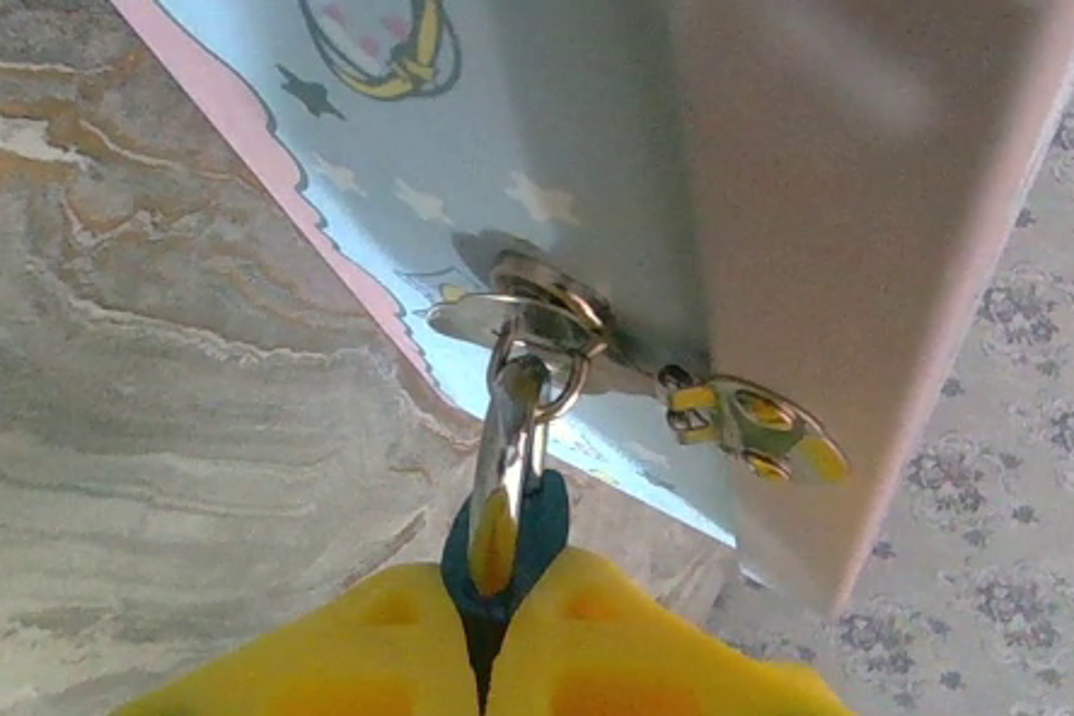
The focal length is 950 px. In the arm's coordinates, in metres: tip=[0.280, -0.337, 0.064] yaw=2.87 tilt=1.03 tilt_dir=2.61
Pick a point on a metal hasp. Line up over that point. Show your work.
Metal hasp: pixel (526, 320)
Where the gripper would land: (139, 432)
Offset right in the picture ≈ 0.022 m
Offset up in the picture ≈ 0.019 m
Picture right, in the arm's axes = (cos(yaw), sin(yaw)) = (cos(2.87), sin(2.87)) = (-0.963, 0.268)
Picture up, in the arm's axes = (-sin(yaw), cos(yaw)) = (-0.268, -0.963)
Move = offset right × picture right + offset up × picture up = 0.022 × (-0.963, 0.268) + 0.019 × (-0.268, -0.963) = (-0.026, -0.012) m
New position = tip + move = (0.280, -0.337) + (-0.026, -0.012) = (0.254, -0.349) m
Length of the move = √((-0.026)² + (-0.012)²) = 0.029 m
Lined up already (within 0.02 m)? 0.029 ≥ 0.02, so no
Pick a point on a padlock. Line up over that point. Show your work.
Padlock: pixel (501, 538)
Where the gripper would land: (139, 432)
Offset right in the picture ≈ 0.002 m
Offset up in the picture ≈ 0.011 m (as if seen from straight overhead; perspective puts the point's pixel below the landing spot)
Picture right, in the arm's axes = (cos(yaw), sin(yaw)) = (cos(2.87), sin(2.87)) = (-0.963, 0.268)
Picture up, in the arm's axes = (-sin(yaw), cos(yaw)) = (-0.268, -0.963)
Move = offset right × picture right + offset up × picture up = 0.002 × (-0.963, 0.268) + 0.011 × (-0.268, -0.963) = (-0.005, -0.010) m
New position = tip + move = (0.280, -0.337) + (-0.005, -0.010) = (0.275, -0.347) m
Length of the move = √((-0.005)² + (-0.010)²) = 0.011 m
Lined up already (within 0.02 m)? 0.011 < 0.02, so yes
